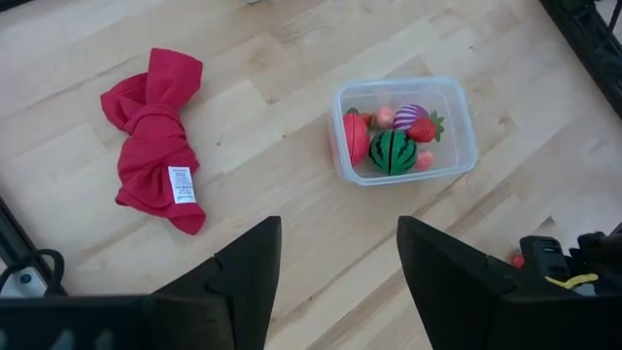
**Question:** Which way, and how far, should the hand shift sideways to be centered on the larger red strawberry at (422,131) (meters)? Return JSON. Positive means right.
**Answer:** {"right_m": 0.125}

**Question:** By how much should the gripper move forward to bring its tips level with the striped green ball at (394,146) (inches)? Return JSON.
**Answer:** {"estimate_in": 11.1}

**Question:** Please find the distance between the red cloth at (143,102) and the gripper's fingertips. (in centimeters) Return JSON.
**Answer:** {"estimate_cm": 33.9}

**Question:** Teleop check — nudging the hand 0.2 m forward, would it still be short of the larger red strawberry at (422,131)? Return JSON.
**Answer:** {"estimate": true}

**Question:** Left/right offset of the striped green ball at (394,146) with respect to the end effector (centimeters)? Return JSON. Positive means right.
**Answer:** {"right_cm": 8.8}

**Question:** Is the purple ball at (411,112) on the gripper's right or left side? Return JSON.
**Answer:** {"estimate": "right"}

